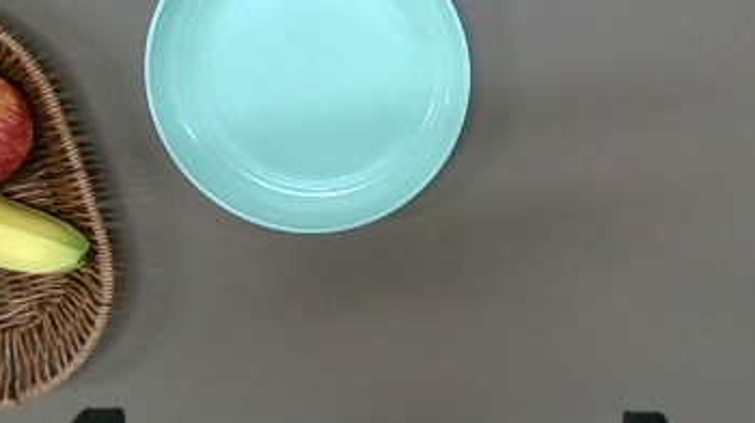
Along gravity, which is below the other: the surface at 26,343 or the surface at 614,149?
the surface at 614,149
